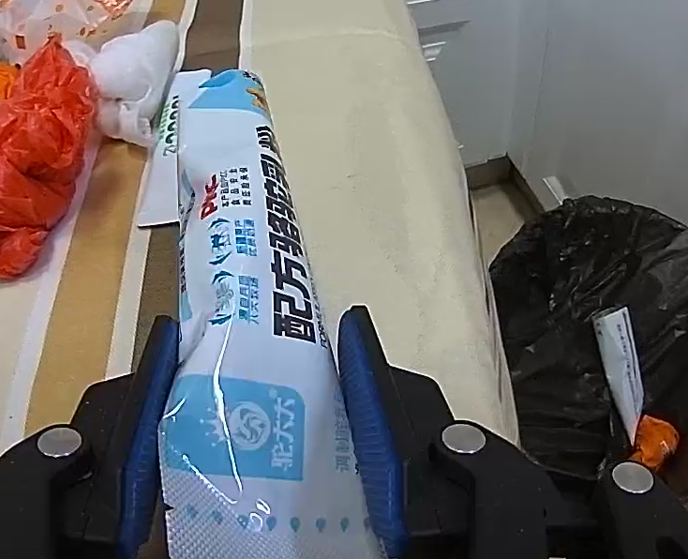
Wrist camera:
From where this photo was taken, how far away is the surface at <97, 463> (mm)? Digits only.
76

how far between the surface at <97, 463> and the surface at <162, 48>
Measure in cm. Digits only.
20.1

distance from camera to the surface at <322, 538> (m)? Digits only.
0.094

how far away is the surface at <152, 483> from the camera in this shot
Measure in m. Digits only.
0.084

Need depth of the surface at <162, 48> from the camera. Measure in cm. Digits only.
22.6

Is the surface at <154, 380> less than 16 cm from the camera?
Yes

